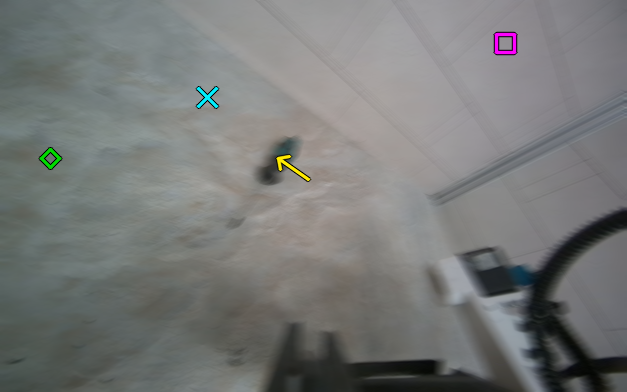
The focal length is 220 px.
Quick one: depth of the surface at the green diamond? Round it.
6 inches
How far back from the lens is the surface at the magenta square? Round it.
15 inches
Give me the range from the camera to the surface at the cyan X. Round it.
11 inches
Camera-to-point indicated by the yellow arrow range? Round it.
11 inches
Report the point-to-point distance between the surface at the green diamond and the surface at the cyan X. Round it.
6 inches
